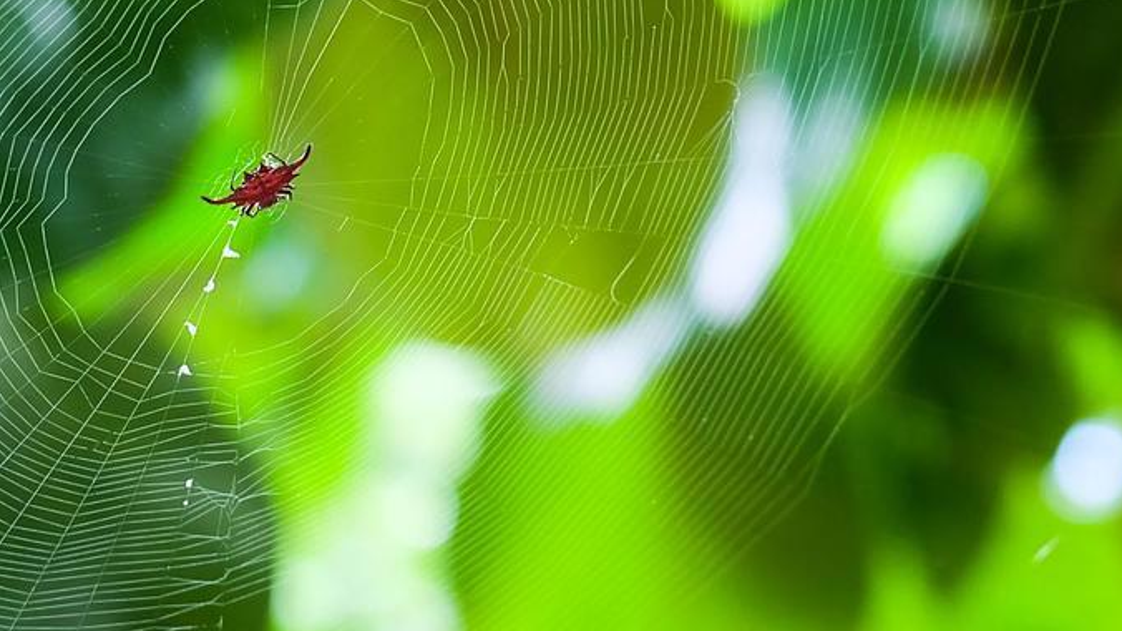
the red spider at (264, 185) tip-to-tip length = 0.012 metres.
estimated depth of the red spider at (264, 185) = 0.160 metres.
